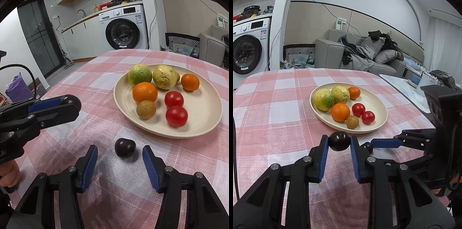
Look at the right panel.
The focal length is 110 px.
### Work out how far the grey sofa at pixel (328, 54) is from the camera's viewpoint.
0.98 meters

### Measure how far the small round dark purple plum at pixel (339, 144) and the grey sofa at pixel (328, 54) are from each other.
1.10 meters

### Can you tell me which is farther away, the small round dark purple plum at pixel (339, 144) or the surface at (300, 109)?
The surface at (300, 109)

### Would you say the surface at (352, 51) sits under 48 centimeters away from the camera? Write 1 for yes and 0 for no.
0

